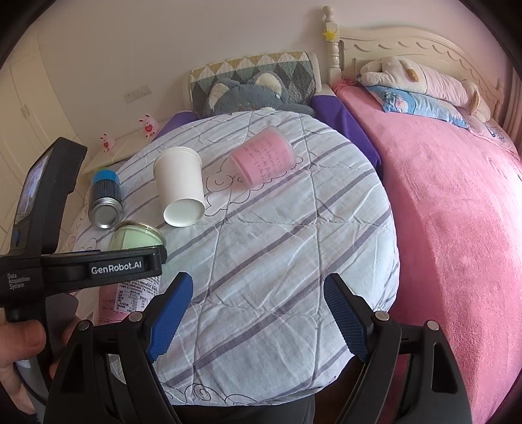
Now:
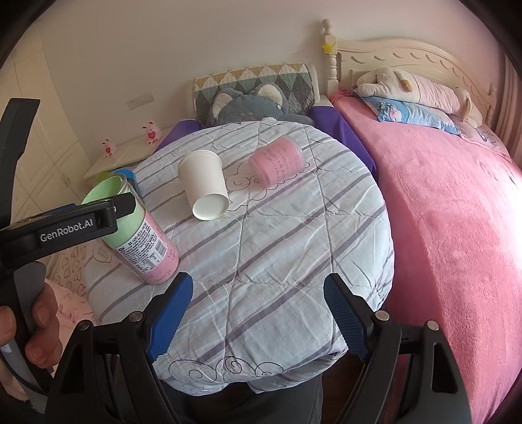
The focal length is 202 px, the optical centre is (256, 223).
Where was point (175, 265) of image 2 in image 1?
hidden
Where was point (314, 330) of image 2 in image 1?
[292, 366]
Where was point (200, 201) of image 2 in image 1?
[170, 206]
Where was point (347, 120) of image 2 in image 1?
[350, 110]
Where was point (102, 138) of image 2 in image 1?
[100, 133]
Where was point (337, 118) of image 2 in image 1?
[340, 108]
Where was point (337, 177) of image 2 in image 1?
[335, 174]
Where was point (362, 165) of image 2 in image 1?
[365, 160]
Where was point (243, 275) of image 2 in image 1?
[214, 295]
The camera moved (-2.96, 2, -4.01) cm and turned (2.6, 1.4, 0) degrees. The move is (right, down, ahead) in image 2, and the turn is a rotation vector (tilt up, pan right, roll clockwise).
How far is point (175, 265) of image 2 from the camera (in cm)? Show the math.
Match in image 1: hidden, so can't triangulate
Estimated depth ≈ 23.7 cm
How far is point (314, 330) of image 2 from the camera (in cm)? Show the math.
Match in image 1: (292, 366)
Lens distortion: too large to triangulate
Estimated depth ≈ 16.9 cm
